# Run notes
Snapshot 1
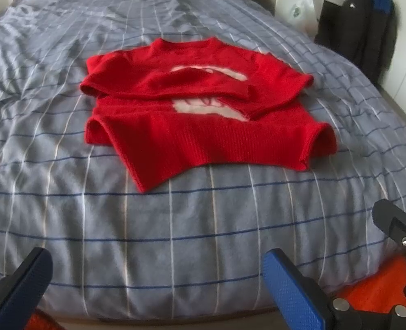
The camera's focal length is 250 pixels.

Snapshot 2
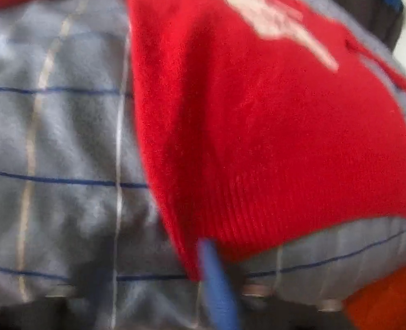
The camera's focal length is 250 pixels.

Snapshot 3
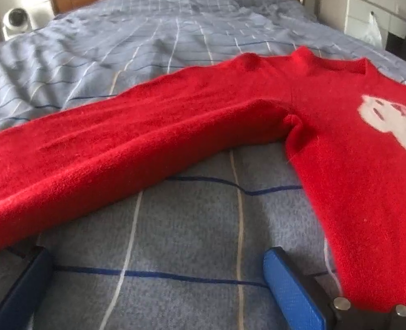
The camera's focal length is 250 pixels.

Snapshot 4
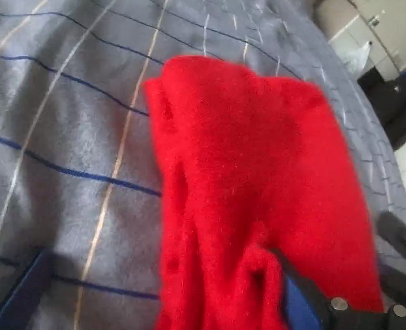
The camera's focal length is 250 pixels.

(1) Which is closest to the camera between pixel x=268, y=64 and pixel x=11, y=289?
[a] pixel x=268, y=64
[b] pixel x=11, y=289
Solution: [b] pixel x=11, y=289
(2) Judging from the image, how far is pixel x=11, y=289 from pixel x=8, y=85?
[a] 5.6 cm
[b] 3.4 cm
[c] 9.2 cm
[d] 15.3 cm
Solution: [c] 9.2 cm
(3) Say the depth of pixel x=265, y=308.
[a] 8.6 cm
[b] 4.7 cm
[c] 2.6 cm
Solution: [a] 8.6 cm
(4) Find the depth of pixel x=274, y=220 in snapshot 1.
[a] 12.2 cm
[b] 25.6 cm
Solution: [b] 25.6 cm
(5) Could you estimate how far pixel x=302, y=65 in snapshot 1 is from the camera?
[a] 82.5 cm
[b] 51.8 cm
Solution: [b] 51.8 cm
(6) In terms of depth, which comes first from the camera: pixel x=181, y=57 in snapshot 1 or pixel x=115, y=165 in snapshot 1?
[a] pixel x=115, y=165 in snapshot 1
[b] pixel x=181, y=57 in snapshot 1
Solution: [a] pixel x=115, y=165 in snapshot 1
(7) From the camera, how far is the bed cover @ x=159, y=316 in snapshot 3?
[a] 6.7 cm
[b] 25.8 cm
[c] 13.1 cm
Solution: [a] 6.7 cm
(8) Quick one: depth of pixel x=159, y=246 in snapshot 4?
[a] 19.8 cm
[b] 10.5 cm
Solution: [b] 10.5 cm
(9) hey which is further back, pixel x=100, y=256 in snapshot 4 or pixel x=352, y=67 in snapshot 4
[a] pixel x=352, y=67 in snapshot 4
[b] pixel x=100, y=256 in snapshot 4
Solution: [a] pixel x=352, y=67 in snapshot 4
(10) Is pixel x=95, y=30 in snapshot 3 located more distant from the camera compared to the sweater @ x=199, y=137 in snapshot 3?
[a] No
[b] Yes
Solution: [b] Yes
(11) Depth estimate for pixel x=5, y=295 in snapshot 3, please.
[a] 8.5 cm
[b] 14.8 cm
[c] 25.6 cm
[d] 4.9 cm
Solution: [d] 4.9 cm
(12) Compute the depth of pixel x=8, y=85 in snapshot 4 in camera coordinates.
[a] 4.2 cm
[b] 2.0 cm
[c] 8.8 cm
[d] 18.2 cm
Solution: [c] 8.8 cm
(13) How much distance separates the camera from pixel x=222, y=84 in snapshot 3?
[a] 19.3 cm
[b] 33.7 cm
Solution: [a] 19.3 cm
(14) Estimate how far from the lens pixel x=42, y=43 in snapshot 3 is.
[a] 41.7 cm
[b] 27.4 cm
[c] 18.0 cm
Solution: [a] 41.7 cm
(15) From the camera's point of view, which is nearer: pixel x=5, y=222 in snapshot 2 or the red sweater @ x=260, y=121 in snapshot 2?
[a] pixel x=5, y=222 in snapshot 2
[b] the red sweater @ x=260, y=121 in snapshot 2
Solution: [a] pixel x=5, y=222 in snapshot 2
